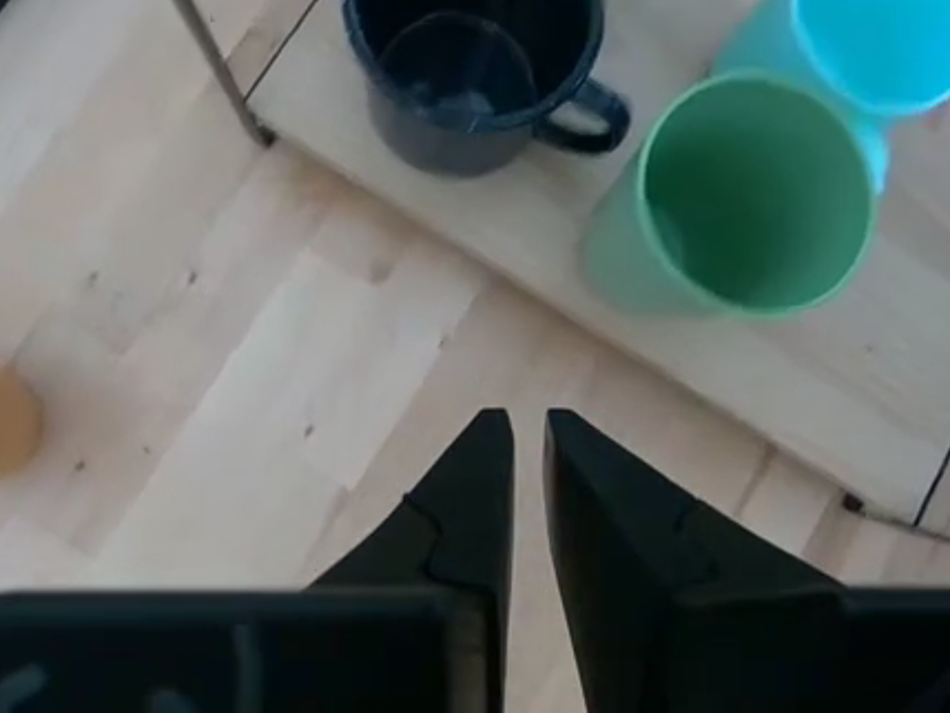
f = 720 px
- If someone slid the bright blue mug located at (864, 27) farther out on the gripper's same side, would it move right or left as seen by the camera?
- right
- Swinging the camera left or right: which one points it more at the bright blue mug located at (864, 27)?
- right
